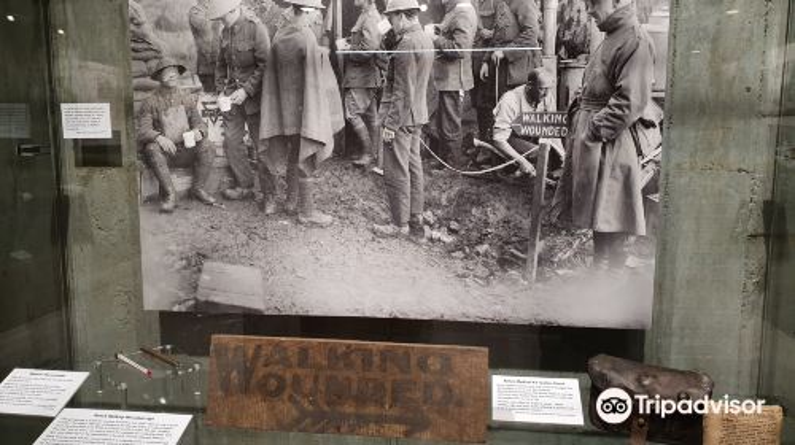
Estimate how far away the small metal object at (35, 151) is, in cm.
197.7
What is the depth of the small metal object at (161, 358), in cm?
202.8
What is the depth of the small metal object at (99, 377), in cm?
197.2
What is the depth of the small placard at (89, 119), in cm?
202.3
